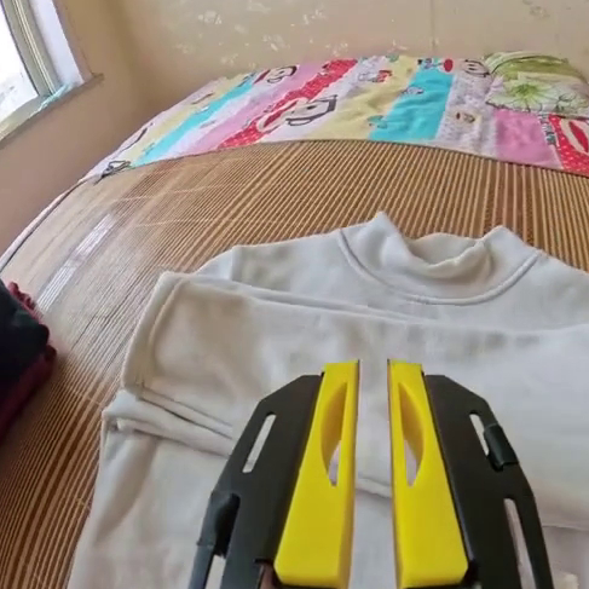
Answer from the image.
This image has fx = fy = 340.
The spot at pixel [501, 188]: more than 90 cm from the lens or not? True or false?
false
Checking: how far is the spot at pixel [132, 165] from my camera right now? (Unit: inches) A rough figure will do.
33 in
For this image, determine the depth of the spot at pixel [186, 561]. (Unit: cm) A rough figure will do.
18 cm
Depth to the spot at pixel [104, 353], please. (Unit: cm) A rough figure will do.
36 cm
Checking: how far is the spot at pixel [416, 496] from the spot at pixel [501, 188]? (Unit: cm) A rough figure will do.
45 cm
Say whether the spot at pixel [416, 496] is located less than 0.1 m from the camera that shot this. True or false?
true
